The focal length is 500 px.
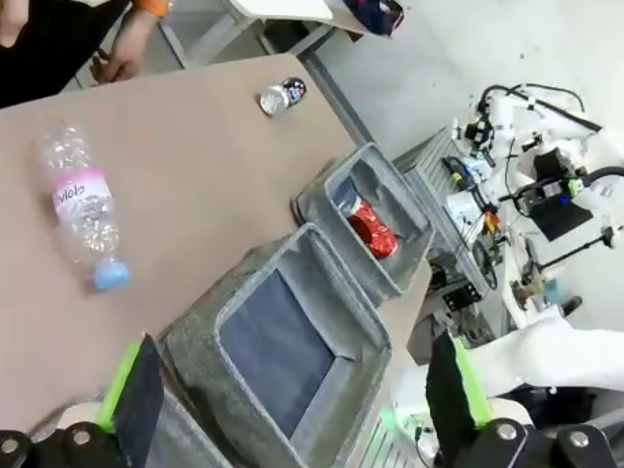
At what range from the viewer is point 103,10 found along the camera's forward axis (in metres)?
0.576

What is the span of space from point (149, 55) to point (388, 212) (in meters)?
1.709

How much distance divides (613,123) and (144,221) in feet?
11.760

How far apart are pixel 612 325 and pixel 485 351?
3.482 m

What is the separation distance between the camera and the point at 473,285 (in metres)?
2.024

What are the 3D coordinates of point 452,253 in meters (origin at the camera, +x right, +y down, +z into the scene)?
(0.578, 0.080, 1.980)

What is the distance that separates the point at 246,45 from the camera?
2972 mm

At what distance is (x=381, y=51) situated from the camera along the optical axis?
360.4 cm

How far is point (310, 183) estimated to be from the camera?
0.829 metres

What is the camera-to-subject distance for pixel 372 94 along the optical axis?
3762 millimetres

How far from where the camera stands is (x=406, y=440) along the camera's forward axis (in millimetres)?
976

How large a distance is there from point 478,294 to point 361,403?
1585 mm

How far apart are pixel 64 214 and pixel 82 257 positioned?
0.048 metres

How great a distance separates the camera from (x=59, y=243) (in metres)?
0.427

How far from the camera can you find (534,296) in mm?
2236

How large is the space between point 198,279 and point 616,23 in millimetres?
3559

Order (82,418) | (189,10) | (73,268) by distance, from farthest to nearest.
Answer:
(189,10), (73,268), (82,418)

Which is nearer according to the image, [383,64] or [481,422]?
[481,422]

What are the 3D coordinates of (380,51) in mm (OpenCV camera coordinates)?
(542, -1395, 3609)

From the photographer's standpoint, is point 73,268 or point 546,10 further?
point 546,10

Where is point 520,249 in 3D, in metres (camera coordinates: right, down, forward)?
(1.171, 0.089, 2.611)

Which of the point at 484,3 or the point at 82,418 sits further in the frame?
the point at 484,3

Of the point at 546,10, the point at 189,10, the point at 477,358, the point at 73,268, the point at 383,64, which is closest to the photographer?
the point at 73,268
